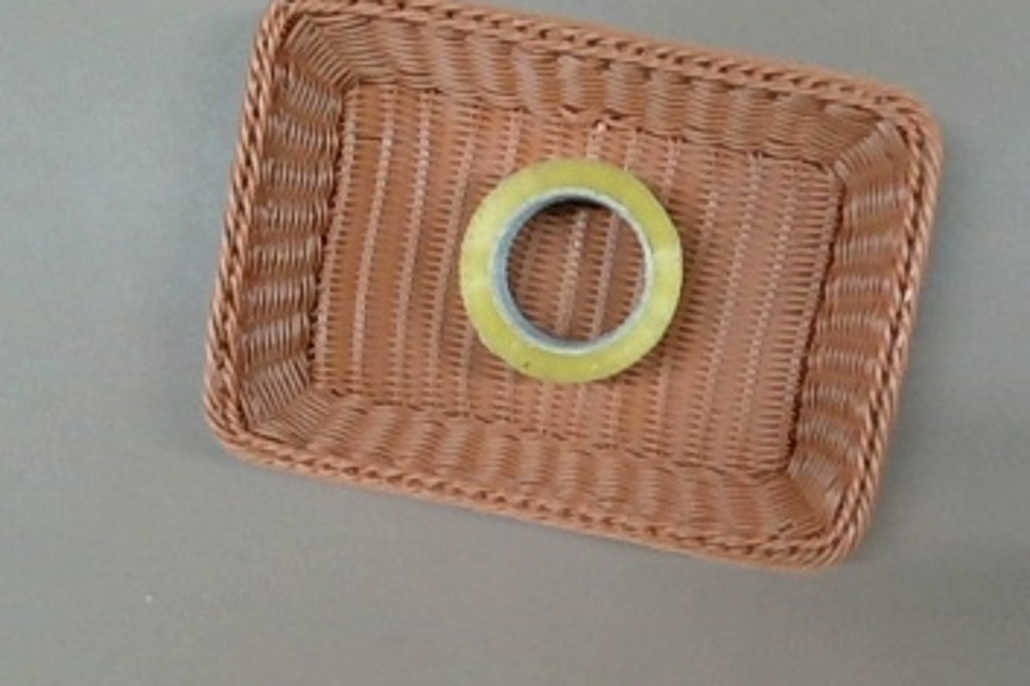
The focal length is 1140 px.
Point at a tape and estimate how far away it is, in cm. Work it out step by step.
Position in the image: (532, 351)
Opposite edges: (462, 271), (681, 271)
Apparent size = 681 − 462 = 219 px
Physical size ≈ 11.2 cm
Depth = focal length × physical size ÷ apparent size = 1140 × 11.2 ÷ 219 = 58.3 cm
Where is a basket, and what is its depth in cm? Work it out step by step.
Position in the image: (395, 103)
Opposite edges: (228, 208), (906, 342)
Apparent size = √((906 − 228)² + (342 − 208)²) = 691 px
Physical size ≈ 34.6 cm
Depth = focal length × physical size ÷ apparent size = 1140 × 34.6 ÷ 691 = 57.1 cm
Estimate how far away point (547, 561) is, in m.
0.642
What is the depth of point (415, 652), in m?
0.649
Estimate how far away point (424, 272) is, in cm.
62.6
